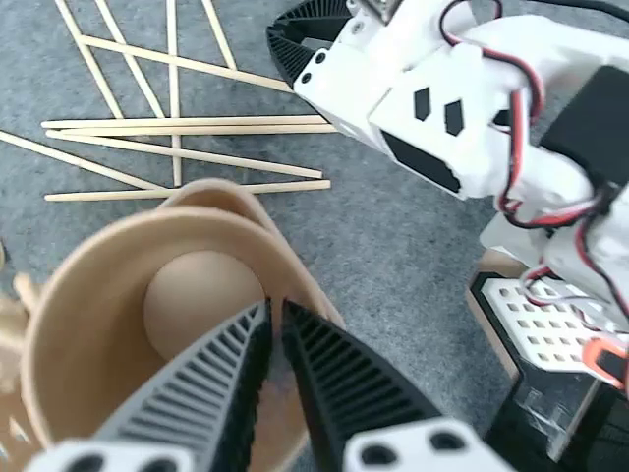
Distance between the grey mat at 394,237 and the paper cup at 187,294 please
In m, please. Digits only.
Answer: 0.131
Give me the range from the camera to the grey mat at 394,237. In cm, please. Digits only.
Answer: 27.6
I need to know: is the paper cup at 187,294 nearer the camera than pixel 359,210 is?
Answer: yes
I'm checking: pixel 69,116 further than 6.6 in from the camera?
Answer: yes
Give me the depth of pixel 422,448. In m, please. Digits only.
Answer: 0.072
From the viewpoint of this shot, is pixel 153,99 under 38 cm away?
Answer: yes
